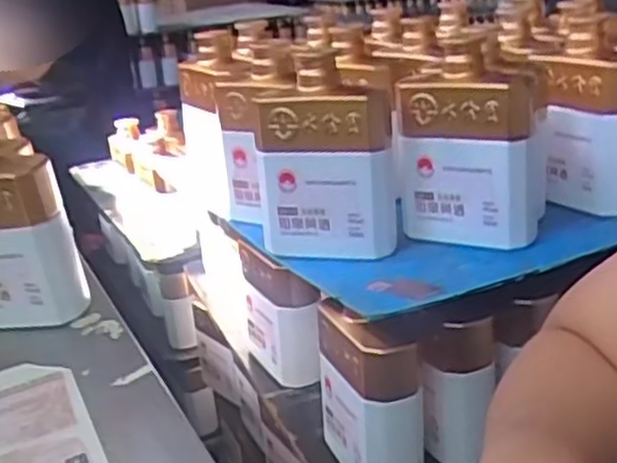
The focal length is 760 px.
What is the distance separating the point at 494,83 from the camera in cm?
58.4

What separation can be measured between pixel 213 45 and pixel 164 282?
57.7cm

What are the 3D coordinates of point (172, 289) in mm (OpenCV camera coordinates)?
(-226, 96, 1263)

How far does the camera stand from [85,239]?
74.75 inches

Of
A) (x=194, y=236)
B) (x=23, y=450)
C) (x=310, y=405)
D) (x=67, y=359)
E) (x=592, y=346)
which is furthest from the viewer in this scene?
(x=194, y=236)

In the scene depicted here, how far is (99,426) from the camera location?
499mm

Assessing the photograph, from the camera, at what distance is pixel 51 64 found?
1.930m

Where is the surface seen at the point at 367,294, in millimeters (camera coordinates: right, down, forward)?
(44, 47, 562)

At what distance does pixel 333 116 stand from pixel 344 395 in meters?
0.222

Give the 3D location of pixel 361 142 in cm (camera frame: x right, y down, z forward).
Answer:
(4.1, -6.9, 59.2)

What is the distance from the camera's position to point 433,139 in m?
0.607

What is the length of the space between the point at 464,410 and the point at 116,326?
29.0 cm

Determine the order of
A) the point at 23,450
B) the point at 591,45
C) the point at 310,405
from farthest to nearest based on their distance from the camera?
the point at 310,405 > the point at 591,45 > the point at 23,450

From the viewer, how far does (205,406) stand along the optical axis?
1.321 metres

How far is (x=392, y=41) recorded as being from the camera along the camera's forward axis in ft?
2.772

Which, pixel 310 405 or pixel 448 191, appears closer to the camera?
pixel 448 191

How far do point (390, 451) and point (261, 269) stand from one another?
9.12 inches

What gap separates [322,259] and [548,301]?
0.187 m

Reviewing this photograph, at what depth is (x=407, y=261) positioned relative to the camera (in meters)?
0.610

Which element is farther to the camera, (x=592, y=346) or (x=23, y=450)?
(x=23, y=450)

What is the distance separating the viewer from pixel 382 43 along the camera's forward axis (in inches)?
32.88

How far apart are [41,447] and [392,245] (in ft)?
1.008

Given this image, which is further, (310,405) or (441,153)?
(310,405)
